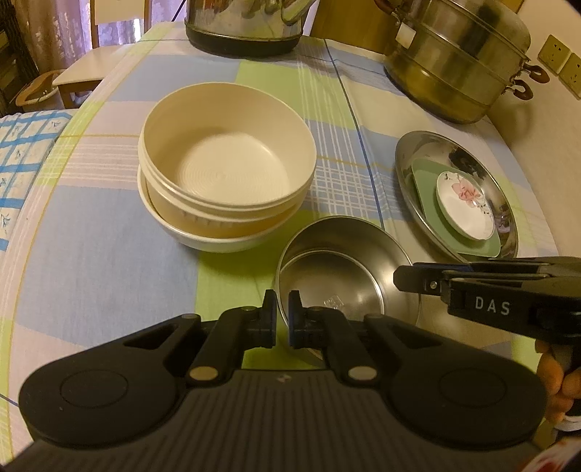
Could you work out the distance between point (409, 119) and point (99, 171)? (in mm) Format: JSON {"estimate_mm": 448}
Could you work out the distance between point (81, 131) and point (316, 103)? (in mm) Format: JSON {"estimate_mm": 320}
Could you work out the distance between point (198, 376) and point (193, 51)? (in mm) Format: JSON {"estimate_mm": 486}
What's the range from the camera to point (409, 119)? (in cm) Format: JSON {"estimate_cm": 38.9}
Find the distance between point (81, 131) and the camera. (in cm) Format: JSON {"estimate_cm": 24.5}
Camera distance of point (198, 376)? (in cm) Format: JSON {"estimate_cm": 5.6}
